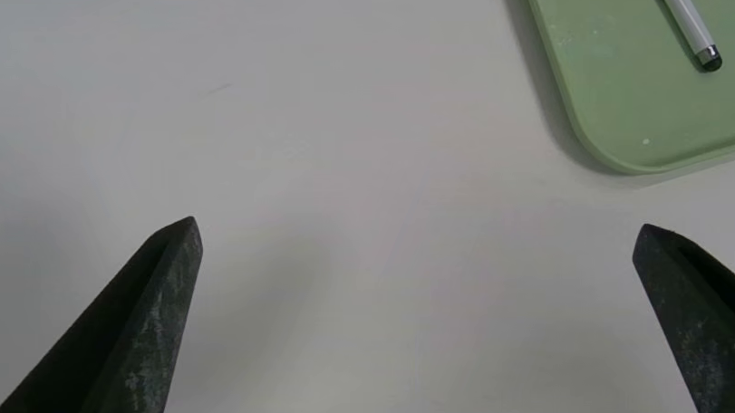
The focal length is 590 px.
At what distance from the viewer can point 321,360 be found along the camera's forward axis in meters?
0.246

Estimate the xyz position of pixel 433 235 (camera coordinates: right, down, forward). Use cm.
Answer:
(2.9, 1.3, 25.9)

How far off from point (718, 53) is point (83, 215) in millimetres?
295

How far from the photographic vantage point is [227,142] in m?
0.264

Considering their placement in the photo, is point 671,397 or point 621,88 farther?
point 621,88

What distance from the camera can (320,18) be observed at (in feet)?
0.910

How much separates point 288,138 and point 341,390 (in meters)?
0.113

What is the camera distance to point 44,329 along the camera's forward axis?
244mm

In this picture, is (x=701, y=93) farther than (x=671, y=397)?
Yes

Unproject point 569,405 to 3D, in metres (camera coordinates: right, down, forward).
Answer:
(0.088, 0.086, 0.246)

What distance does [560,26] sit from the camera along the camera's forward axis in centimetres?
27.9

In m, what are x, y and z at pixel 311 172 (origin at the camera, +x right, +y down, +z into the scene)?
(-0.025, -0.015, 0.262)

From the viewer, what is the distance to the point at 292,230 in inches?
10.11

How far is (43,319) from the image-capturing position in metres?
0.245

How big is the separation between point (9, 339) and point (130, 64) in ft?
0.428

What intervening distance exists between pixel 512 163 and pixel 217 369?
158mm

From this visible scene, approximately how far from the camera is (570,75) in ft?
0.899

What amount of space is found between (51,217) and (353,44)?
15.5cm

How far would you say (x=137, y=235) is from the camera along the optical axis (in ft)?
0.831

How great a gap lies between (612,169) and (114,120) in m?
0.226
